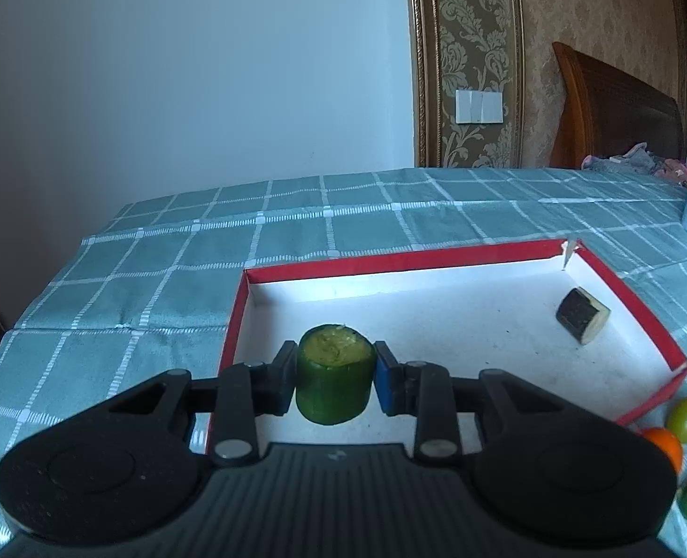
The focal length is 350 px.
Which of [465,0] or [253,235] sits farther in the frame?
[465,0]

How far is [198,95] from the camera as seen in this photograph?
24.91 inches

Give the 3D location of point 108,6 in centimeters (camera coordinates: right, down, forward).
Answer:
(-50.1, -57.4, 44.1)

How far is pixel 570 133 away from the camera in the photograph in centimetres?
92.9

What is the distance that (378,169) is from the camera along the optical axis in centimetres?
87.7

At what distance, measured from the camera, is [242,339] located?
239 millimetres

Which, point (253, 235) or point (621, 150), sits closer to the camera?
point (253, 235)

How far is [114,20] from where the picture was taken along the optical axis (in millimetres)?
467

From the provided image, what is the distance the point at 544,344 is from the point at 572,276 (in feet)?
0.367

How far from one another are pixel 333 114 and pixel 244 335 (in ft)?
2.207

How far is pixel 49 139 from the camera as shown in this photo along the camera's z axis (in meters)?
0.530

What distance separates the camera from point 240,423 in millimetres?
71

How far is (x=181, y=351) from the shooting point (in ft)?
0.821

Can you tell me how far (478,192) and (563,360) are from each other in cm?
35.1

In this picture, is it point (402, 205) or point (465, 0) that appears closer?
point (402, 205)

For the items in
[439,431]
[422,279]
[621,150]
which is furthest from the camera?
[621,150]

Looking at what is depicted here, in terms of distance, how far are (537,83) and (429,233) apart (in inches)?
36.76

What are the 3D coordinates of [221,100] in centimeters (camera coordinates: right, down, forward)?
(-26.4, -38.5, 65.7)

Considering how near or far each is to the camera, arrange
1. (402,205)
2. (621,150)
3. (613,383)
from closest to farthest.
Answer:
(613,383) → (402,205) → (621,150)

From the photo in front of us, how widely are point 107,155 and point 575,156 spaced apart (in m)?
1.362

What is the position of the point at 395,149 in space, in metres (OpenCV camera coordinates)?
(0.134, -0.333, 0.856)

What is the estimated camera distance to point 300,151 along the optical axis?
78.1 centimetres

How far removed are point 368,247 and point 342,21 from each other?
2.024ft
